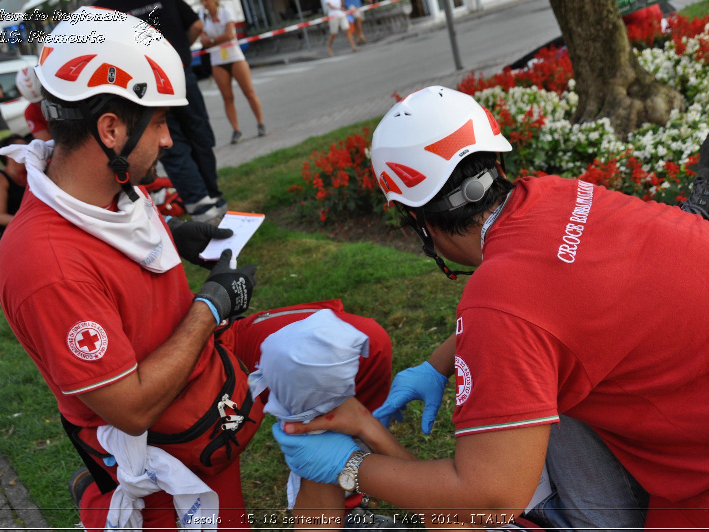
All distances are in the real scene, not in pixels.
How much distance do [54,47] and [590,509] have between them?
2309mm

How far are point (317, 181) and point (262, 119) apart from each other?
5.71m

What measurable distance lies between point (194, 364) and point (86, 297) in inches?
17.7

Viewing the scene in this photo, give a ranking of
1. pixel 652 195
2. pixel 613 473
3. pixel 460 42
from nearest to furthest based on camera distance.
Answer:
pixel 613 473 < pixel 652 195 < pixel 460 42

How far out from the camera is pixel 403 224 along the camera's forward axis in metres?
2.14

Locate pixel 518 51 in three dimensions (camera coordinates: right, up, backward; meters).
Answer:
(2.88, 3.76, -11.32)

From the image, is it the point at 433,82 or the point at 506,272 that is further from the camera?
the point at 433,82

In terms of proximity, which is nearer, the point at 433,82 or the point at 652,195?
the point at 652,195

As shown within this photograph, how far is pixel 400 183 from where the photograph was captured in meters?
1.98

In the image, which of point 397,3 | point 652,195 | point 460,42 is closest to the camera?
point 652,195

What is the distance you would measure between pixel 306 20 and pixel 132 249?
23.9m

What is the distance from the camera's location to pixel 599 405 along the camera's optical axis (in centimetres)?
176

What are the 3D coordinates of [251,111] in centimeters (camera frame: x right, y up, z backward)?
(-209, 312, -1304)

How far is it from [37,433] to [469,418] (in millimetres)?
3015

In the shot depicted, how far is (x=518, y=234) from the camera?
1.72 meters

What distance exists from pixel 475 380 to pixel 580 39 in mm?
4650

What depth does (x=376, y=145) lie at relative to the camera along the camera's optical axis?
2045 mm

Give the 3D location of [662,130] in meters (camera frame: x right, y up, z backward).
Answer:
(2.31, 1.02, -4.86)

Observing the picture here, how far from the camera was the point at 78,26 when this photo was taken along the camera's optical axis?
7.13 feet

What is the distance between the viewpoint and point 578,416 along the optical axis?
72.0 inches

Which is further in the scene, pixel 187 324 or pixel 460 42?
pixel 460 42

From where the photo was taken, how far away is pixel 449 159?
188 centimetres

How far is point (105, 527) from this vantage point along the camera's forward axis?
7.70ft
